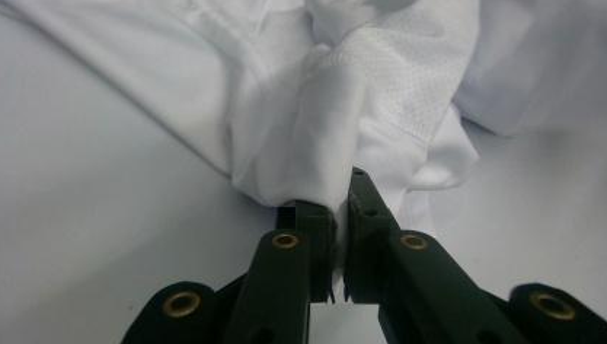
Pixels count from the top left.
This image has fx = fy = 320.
When the spot at (399, 134) and the spot at (476, 107) are compared by distance to the camera, the closer is the spot at (399, 134).
The distance between the lens and the spot at (133, 302) is 120mm.
Behind the spot at (44, 238), at a greater camera distance, sits the spot at (115, 24), by 54mm.
